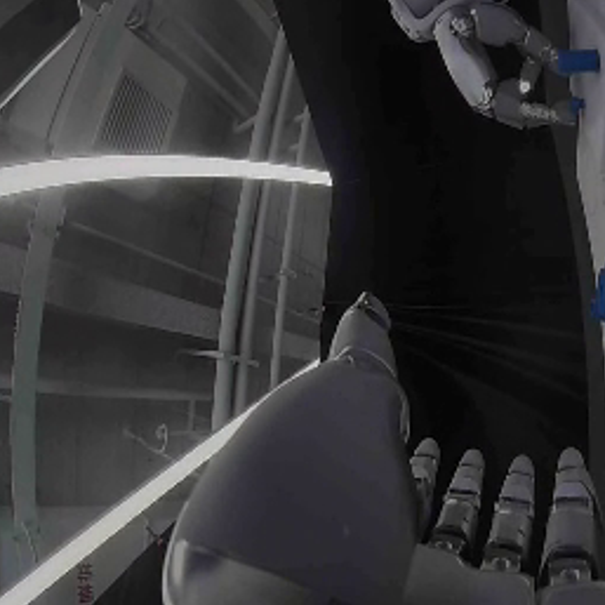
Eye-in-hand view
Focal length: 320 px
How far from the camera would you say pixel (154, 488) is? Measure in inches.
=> 58.5 inches
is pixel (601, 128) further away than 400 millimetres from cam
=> No
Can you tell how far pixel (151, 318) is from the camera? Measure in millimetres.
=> 2477 millimetres
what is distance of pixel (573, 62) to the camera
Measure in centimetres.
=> 16.9 centimetres
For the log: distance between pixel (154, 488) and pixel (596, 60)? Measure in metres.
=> 1.903 metres
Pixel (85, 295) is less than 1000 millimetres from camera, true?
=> No
